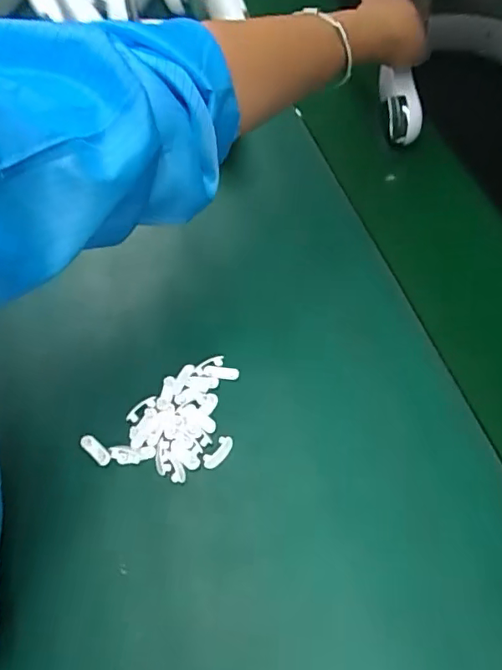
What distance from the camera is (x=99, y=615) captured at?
36.7 cm

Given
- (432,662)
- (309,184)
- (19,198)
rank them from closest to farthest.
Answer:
1. (19,198)
2. (432,662)
3. (309,184)

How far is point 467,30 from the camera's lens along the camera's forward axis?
26.10 inches

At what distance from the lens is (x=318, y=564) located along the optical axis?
37.9 centimetres

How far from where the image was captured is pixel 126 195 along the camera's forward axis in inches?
11.58

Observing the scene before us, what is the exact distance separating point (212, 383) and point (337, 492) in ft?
0.41

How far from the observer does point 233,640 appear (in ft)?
1.21

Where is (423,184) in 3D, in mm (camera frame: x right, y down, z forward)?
(190, -165, 585)

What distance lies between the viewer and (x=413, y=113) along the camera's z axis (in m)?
0.56

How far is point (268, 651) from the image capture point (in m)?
0.37

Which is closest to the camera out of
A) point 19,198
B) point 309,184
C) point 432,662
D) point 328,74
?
point 19,198

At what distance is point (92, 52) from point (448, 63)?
0.48 metres

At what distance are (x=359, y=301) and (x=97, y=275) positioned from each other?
252mm

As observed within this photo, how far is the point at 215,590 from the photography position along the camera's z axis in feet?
1.24

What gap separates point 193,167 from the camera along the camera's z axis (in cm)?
34.2

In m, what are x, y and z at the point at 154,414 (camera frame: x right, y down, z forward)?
(-0.075, 0.062, 0.413)

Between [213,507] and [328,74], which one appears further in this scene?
[328,74]

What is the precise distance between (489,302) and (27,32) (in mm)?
475

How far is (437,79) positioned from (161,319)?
0.43 metres

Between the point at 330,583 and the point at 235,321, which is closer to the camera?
the point at 330,583

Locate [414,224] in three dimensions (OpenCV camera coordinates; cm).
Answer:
(18.4, -12.4, 59.8)

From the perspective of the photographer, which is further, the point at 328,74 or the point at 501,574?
the point at 328,74

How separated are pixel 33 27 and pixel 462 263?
18.01 inches
